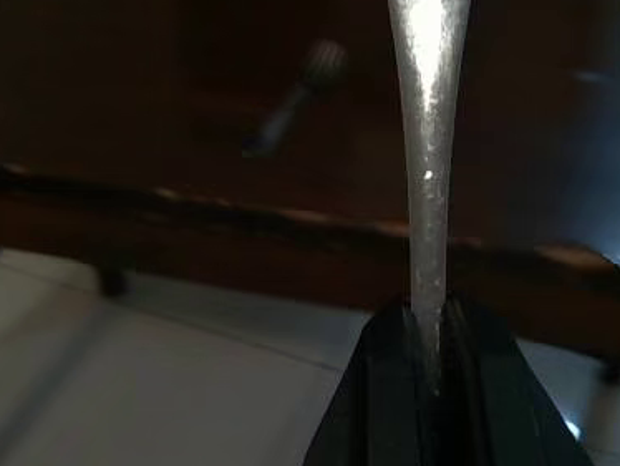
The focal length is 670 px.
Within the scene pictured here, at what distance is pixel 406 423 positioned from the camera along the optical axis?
0.075 m

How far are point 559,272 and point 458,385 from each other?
0.229 meters

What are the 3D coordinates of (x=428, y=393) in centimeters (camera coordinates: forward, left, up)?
(9.1, -1.6, -2.2)

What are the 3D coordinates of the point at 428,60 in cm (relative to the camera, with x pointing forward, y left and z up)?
(10.8, -1.9, 2.8)

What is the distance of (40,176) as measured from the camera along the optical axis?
0.340 m

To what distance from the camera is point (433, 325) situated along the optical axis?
0.327 feet

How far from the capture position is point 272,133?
0.380m

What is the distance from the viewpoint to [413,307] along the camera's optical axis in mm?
101

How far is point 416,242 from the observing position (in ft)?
0.338

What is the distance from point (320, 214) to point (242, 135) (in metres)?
0.094

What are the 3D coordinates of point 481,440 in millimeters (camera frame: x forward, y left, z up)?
(74, -19, -23)

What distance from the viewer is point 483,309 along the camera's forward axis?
9.7cm

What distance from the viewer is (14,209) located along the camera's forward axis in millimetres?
347

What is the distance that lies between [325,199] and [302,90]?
0.135m

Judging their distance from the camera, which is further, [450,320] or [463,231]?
[463,231]

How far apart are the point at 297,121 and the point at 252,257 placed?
104 millimetres

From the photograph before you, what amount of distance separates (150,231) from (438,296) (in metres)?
0.252

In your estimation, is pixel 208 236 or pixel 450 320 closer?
pixel 450 320

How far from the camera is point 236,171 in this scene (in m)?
0.344

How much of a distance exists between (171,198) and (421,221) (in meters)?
0.236
